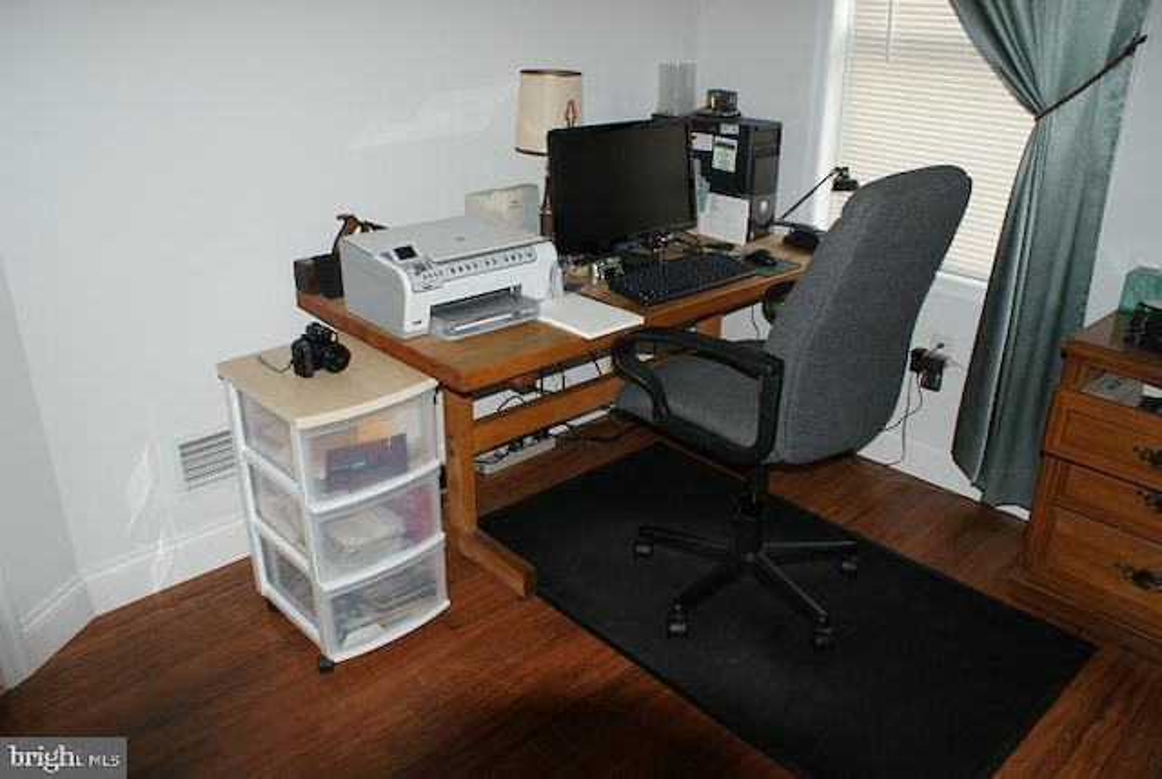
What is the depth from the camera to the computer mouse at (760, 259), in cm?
288.7
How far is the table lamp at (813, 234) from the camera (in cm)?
306.8
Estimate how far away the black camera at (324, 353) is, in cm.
228.9
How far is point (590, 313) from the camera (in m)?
2.428
